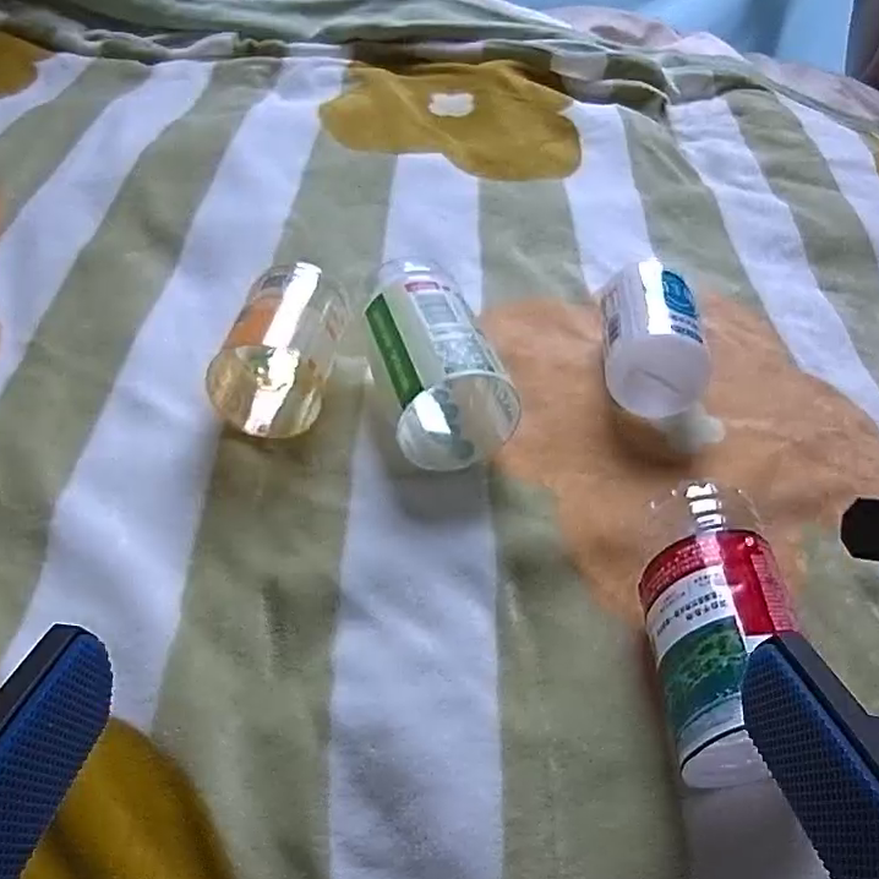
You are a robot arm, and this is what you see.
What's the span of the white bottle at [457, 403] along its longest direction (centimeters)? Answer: 12.0
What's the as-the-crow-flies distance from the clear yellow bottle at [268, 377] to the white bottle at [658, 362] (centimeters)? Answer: 21.0
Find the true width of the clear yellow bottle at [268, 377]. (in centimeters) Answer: 5.5
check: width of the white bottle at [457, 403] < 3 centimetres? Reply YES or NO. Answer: NO
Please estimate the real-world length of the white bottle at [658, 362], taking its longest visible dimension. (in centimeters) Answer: 9.6
